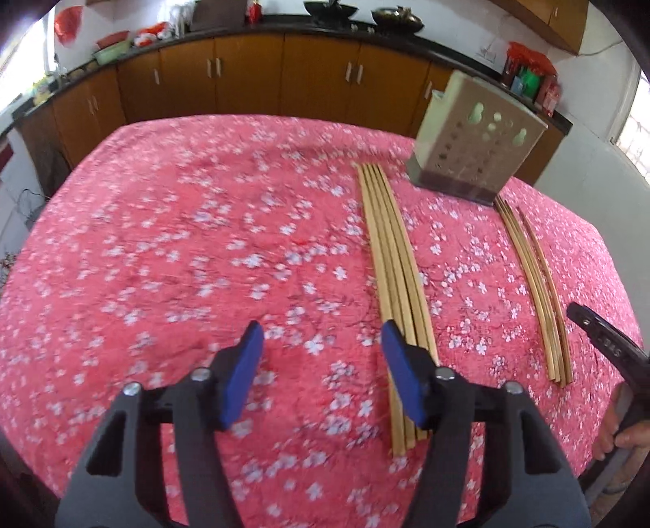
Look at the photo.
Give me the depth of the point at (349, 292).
about 0.174 m
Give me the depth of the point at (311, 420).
about 0.122 m
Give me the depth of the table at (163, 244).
about 0.172 m
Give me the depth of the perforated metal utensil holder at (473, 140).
about 0.204 m
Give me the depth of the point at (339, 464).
about 0.108 m
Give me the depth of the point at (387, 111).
about 1.179 m
